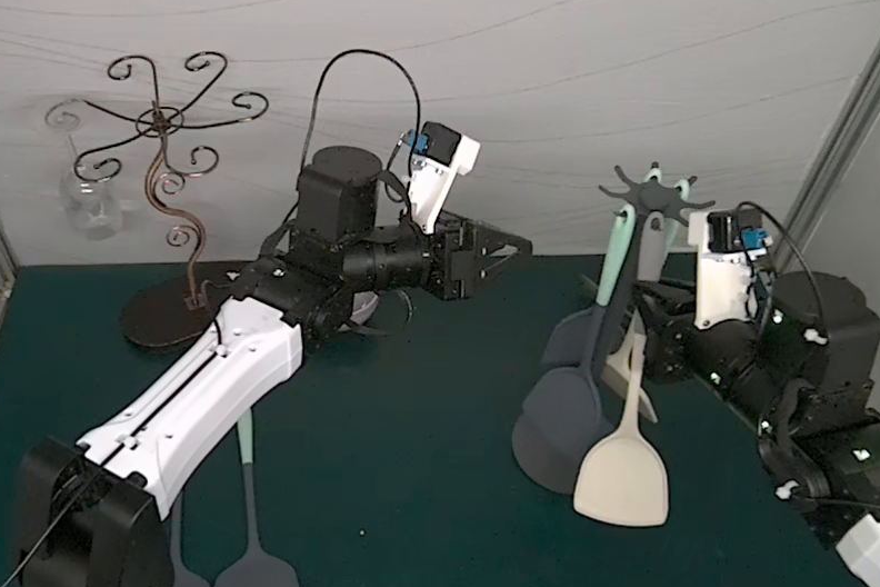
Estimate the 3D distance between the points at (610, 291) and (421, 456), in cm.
35.0
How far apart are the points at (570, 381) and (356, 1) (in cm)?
50.1
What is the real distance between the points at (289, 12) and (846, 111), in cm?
72.9
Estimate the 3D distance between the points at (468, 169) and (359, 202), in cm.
11.9
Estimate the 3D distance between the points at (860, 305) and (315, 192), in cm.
38.7
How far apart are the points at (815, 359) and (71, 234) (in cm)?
86.6
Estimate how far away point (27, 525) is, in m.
0.519
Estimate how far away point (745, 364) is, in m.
0.606
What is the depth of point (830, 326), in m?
0.513
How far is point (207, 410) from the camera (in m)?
0.550
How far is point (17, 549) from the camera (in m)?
0.530
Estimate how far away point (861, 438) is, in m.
0.540
